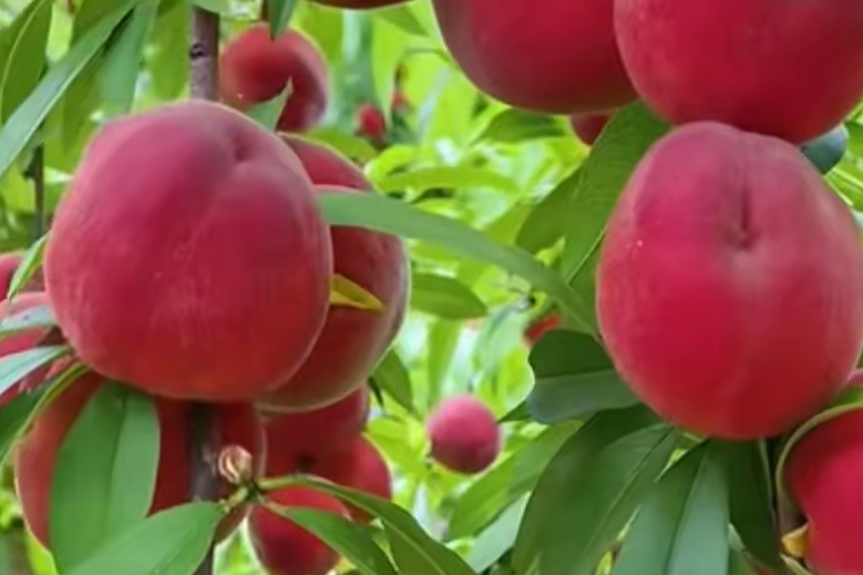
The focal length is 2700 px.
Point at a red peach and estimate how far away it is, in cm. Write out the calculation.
Pixel: (730, 284)
Endpoints: (702, 126), (759, 437)
Apparent size = sqrt((759 - 702)^2 + (437 - 126)^2) = 316 px
True size ≈ 8.3 cm
Depth = focal length * true size / apparent size = 2700 * 8.3 / 316 = 70.9 cm
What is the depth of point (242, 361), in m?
0.70
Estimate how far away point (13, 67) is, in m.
0.90
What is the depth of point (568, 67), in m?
0.78
